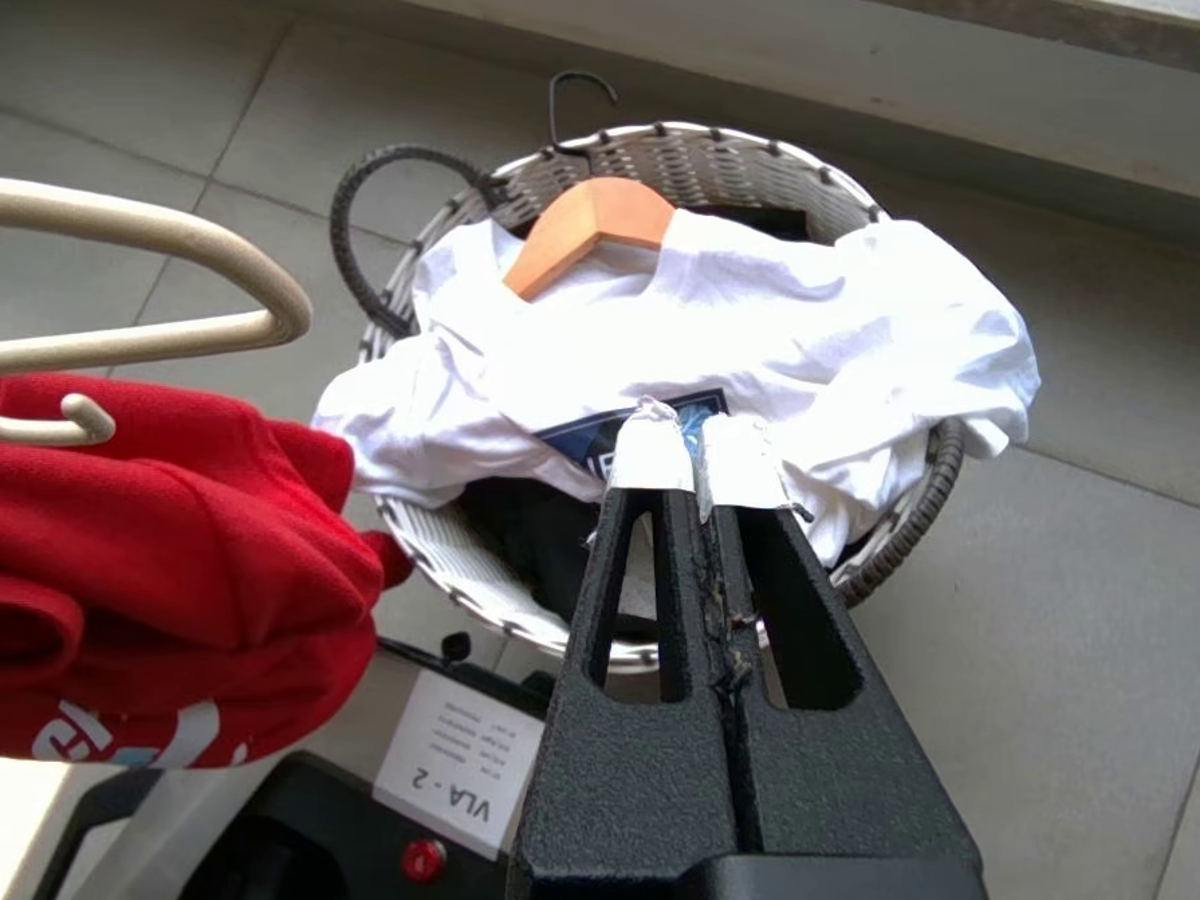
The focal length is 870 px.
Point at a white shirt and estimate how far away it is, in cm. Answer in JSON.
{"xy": [853, 340], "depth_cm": 48.4}
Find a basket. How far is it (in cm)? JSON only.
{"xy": [709, 165], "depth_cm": 57.9}
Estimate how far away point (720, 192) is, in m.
0.600
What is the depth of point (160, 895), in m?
0.611
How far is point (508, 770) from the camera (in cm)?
58.4
